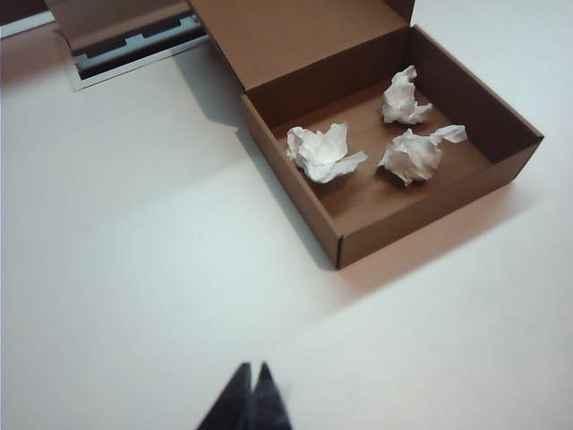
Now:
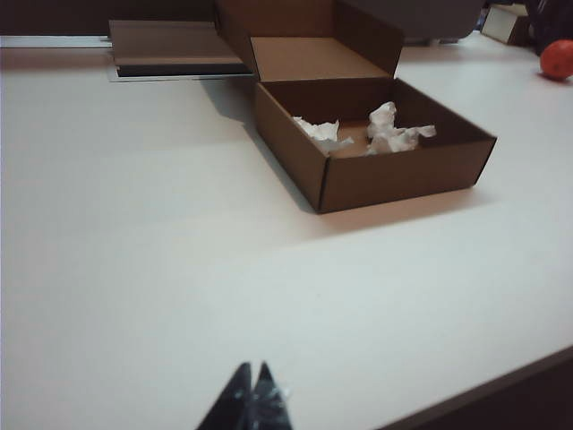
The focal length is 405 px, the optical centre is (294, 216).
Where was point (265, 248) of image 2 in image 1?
[287, 337]
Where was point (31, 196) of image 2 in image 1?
[42, 309]
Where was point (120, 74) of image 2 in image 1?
[81, 72]
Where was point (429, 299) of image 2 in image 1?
[463, 378]
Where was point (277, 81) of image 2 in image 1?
[264, 83]
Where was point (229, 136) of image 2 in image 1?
[223, 156]
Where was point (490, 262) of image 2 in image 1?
[530, 308]
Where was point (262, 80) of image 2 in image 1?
[246, 88]
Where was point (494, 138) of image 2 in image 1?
[540, 137]
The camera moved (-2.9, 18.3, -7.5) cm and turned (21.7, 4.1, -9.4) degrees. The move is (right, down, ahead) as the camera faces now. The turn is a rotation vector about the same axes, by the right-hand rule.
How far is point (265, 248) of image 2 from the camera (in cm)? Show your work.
Same point in image 1: (287, 337)
Lens distortion: small
Corrected for the turn = (287, 337) rotated by (-21.7, -4.1, 9.4) degrees = (214, 531)
Parallax in y = 531 - 248 = 283 px
Pixels from centre = 531 - 216 = 315 px
Depth = (focal length * move down - pixels from centre * move ahead) / parallax = (405 * 18.3 - 315 * (-7.5)) / 283 = (7411.5 - (-2362.5)) / 283 = 9774 / 283 = 34.5 cm
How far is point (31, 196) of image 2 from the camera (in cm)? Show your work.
Same point in image 1: (42, 309)
Lens distortion: small
Corrected for the turn = (42, 309) rotated by (-21.7, -4.1, 9.4) degrees = (-76, 447)
Parallax in y = 447 - 196 = 251 px
Pixels from centre = 447 - 216 = 231 px
Depth = (focal length * move down - pixels from centre * move ahead) / parallax = (405 * 18.3 - 231 * (-7.5)) / 251 = (7411.5 - (-1732.5)) / 251 = 9144 / 251 = 36.4 cm
